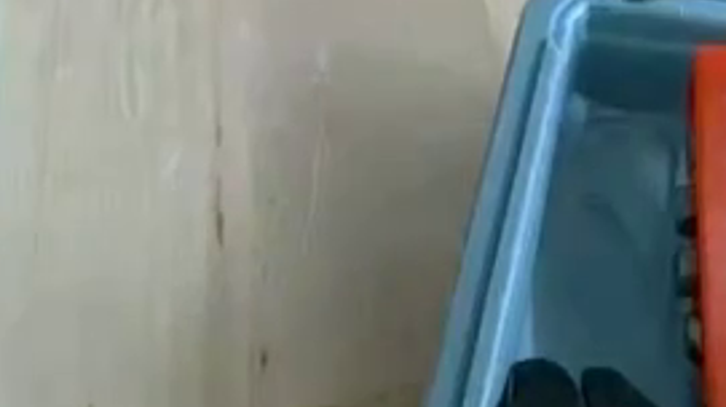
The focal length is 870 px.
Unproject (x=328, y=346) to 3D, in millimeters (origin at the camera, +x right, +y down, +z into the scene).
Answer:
(-5, 20, 124)

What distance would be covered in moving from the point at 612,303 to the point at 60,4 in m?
0.106

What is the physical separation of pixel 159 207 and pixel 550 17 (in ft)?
0.213

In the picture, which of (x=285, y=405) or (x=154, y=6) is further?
(x=154, y=6)

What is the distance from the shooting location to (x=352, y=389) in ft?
0.396

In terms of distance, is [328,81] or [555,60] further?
[328,81]

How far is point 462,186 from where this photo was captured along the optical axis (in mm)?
134

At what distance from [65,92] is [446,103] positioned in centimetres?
6.1

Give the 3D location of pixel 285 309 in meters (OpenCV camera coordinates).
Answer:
(-0.011, 0.015, 0.128)

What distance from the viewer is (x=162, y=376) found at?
4.92 inches

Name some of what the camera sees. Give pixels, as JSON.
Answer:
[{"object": "end wall", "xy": [521, 226]}]

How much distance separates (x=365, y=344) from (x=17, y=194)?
0.195ft

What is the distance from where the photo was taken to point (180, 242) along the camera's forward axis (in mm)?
135

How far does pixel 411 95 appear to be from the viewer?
144 mm

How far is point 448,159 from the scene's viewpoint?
137 mm

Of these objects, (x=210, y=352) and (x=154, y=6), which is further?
(x=154, y=6)

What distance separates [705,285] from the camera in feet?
0.356

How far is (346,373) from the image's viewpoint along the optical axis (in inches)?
4.80
